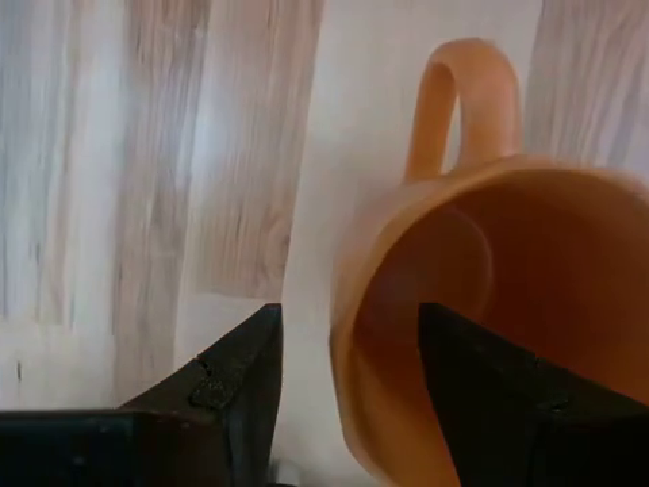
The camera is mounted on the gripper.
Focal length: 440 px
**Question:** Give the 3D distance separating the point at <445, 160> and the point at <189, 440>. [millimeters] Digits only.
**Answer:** 164

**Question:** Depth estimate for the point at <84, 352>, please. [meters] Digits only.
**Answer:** 0.182

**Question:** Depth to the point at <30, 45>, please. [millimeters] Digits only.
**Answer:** 164

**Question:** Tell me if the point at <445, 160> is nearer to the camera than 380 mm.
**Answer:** yes

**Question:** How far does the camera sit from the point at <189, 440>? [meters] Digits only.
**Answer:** 0.046

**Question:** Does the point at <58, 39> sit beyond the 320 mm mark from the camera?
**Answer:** no

